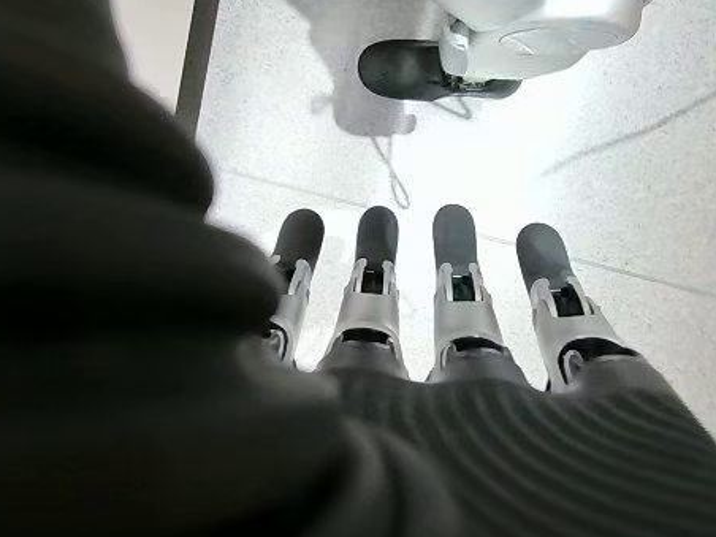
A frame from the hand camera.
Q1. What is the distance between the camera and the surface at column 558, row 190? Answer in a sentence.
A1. Along the camera's viewing axis, the surface at column 558, row 190 is 52.7 cm out.

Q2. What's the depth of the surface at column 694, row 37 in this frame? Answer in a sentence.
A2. In camera coordinates, the surface at column 694, row 37 has a depth of 46.9 cm.

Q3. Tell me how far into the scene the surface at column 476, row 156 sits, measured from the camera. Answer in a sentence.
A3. The photo places the surface at column 476, row 156 at a depth of 53.2 cm.

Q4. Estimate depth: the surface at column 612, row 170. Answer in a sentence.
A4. The camera is separated from the surface at column 612, row 170 by 51.3 cm.

